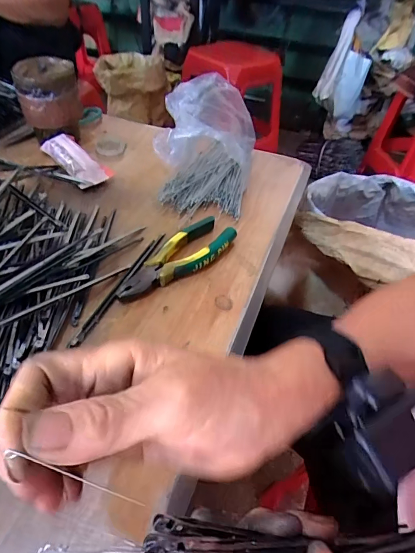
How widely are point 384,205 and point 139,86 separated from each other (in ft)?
4.030

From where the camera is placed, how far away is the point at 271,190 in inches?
22.56

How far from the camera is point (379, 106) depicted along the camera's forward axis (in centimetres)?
220.1

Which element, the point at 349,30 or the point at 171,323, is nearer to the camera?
the point at 171,323

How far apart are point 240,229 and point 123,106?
4.834ft

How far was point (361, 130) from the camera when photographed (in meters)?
2.129

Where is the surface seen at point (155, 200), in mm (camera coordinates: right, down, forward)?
(-68, -101, 496)

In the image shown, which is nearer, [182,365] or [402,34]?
[182,365]

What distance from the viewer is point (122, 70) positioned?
1.553 metres

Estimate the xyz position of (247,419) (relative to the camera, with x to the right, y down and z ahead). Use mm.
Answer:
(17, 62, 163)

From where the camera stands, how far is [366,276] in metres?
0.565

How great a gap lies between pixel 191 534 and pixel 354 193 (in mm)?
772

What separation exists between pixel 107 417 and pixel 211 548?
8.7 cm

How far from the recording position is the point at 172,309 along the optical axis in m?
0.379

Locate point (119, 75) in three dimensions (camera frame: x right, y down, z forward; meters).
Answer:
(-0.366, -0.836, 1.563)

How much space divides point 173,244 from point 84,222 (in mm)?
125

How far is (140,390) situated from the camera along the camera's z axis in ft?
0.496

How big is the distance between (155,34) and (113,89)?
70.1 cm

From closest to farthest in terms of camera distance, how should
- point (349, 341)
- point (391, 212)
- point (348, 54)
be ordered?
1. point (349, 341)
2. point (391, 212)
3. point (348, 54)

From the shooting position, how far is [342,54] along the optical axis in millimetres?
1915

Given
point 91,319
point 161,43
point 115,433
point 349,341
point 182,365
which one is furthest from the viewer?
point 161,43

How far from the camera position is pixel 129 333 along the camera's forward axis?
1.151 ft

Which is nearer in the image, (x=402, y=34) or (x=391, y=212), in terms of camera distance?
(x=391, y=212)
